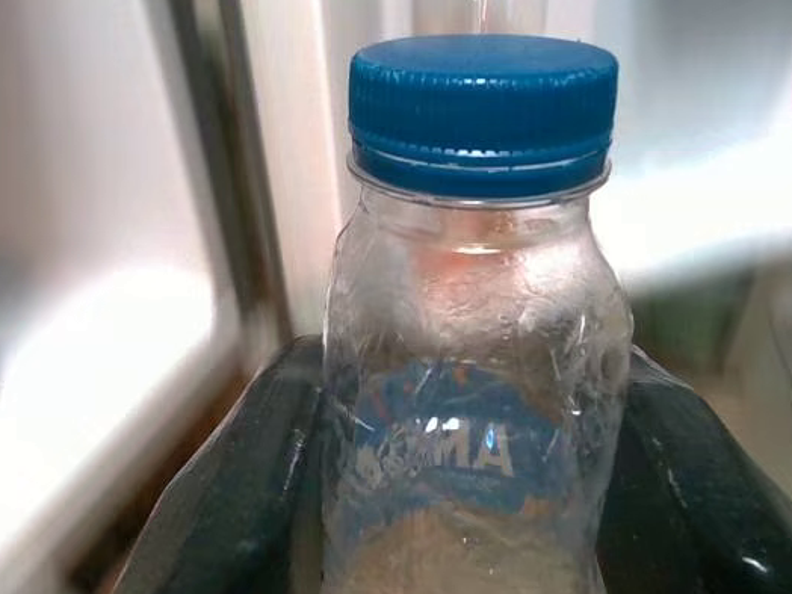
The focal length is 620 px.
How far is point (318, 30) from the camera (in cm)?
24.0
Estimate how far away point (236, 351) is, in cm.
32.1
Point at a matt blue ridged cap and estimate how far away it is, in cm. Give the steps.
Location: (458, 115)
Edge pixels: (349, 117), (612, 117)
Size in pixels = 612 - 349 = 263 px
Real size ≈ 2.7 cm
Depth = focal length · real size / size in pixels = 620 · 2.7 / 263 = 6.4 cm
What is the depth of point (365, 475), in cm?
7.3
